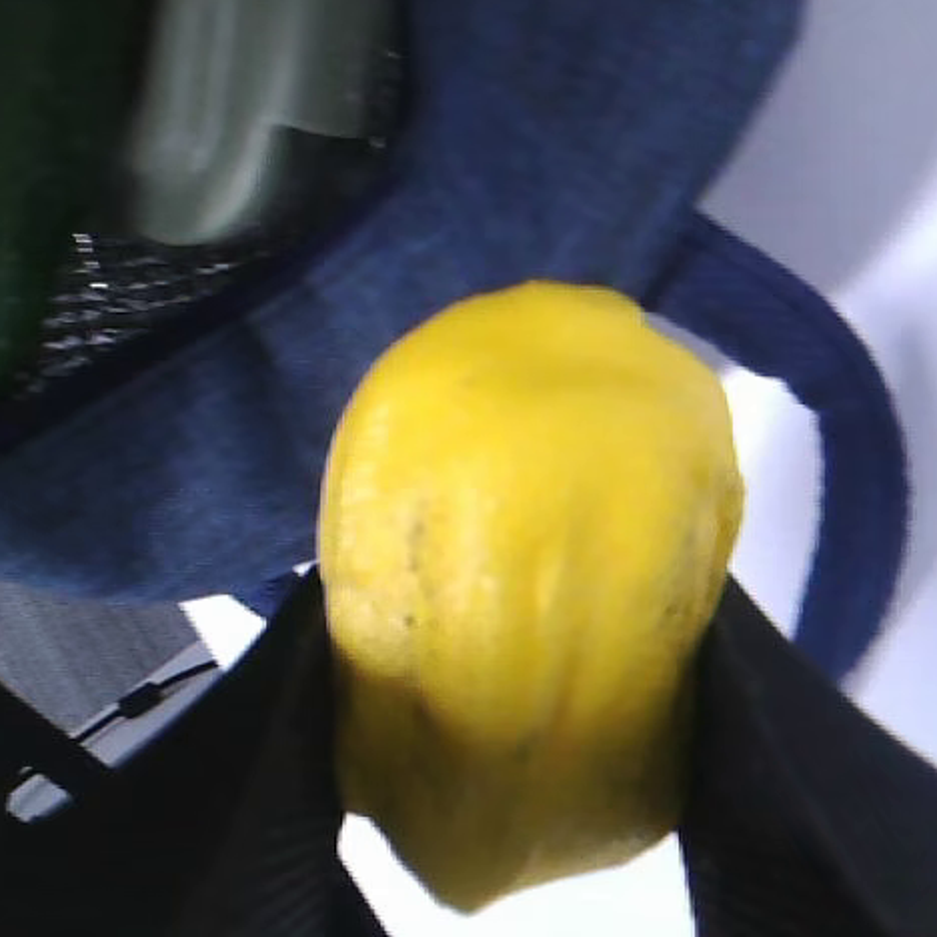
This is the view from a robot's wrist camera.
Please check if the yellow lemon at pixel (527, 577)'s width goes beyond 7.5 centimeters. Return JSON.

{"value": false}

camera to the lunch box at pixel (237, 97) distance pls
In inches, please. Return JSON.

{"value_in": 6.0}

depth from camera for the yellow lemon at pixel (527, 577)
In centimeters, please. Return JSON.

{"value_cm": 9.3}

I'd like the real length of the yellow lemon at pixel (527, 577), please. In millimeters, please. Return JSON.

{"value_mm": 64}

